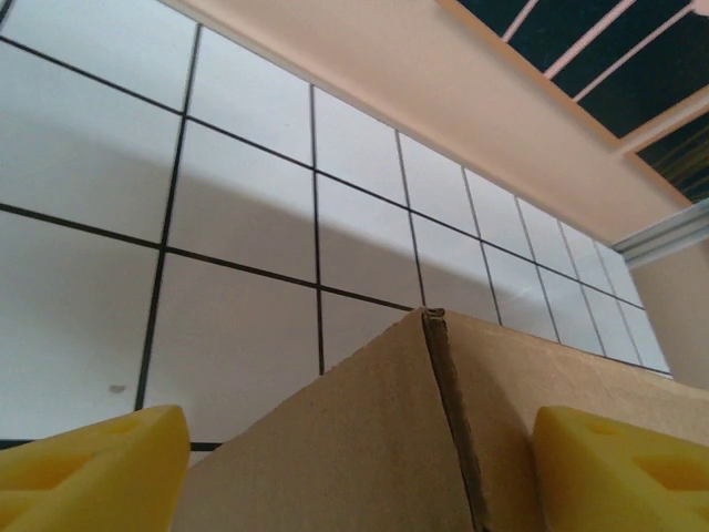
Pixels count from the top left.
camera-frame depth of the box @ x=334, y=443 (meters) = 0.111
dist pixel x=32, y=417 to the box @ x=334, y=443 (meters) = 0.137
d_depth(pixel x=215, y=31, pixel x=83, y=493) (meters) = 0.276
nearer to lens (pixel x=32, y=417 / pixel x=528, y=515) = pixel x=528, y=515
